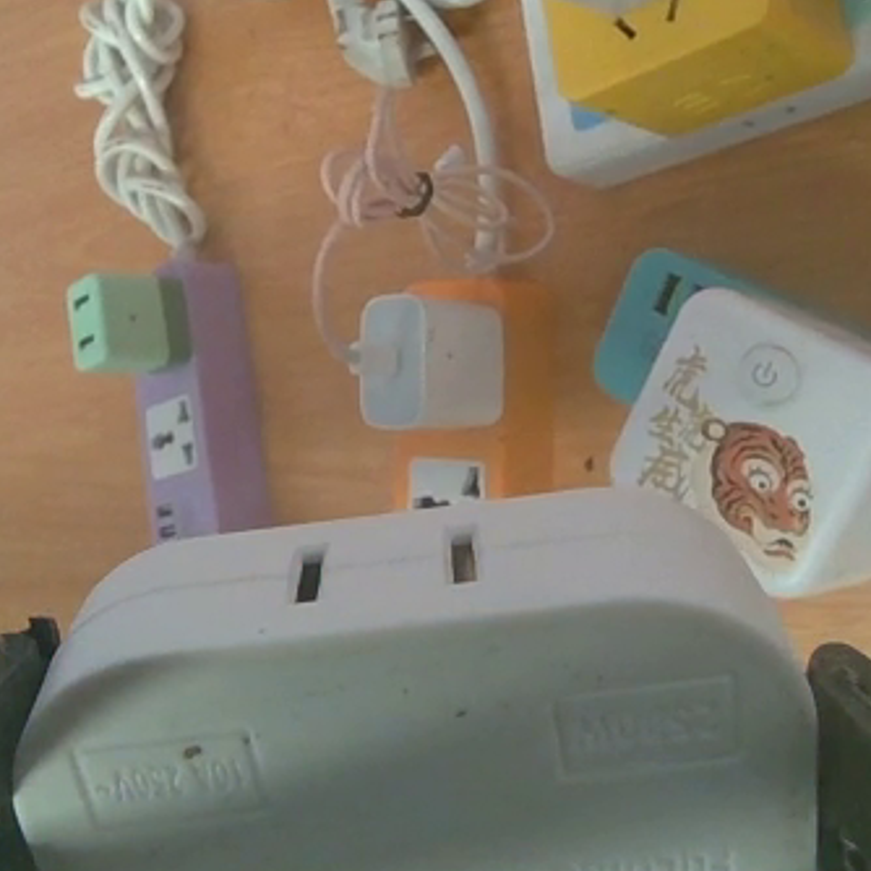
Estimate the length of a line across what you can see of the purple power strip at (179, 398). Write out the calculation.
Actual size ≈ 5.5 cm
Edge pixels: (139, 403), (253, 389)
Apparent size = √((253 − 139)² + (403 − 389)²) = 115 px
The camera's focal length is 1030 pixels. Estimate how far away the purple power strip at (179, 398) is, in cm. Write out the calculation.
Depth = focal length × actual size ÷ apparent size = 1030 × 5.5 ÷ 115 = 49.3 cm
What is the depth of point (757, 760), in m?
0.079
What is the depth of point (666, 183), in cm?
34.6
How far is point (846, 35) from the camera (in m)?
0.277
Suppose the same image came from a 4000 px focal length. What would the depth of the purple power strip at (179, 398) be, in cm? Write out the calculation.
Depth = focal length × actual size ÷ apparent size = 4000 × 5.5 ÷ 115 = 191.3 cm
